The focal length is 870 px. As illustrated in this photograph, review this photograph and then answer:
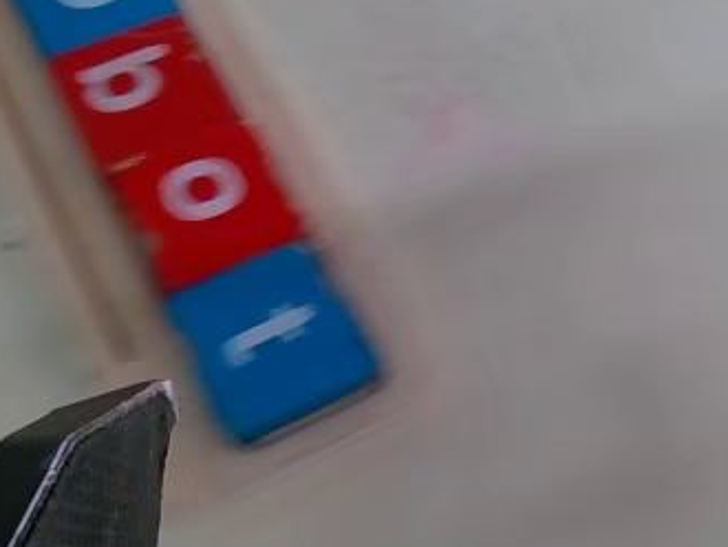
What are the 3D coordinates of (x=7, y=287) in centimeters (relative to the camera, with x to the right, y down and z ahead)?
(-6.6, 0.3, 16.5)

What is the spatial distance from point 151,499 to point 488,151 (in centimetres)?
11.5

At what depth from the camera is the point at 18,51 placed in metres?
0.188

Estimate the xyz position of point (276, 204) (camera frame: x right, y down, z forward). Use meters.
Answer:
(-0.017, -0.013, 0.171)

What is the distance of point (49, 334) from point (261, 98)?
0.215 feet

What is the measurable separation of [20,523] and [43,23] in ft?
0.482

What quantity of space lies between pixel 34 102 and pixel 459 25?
0.303 ft

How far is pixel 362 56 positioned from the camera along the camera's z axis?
0.195 metres

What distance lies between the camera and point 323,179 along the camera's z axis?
178mm

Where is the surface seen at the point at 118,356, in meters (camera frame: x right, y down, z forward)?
(-0.044, 0.015, 0.158)

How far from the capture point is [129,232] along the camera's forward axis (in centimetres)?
16.9

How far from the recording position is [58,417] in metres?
0.083

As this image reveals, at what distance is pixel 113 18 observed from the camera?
0.621 feet

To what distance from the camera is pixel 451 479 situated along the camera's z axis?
0.488 ft

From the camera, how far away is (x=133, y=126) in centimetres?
17.6

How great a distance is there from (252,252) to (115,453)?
0.086 m

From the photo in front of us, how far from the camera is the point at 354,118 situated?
186 millimetres

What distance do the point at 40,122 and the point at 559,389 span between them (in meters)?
0.115
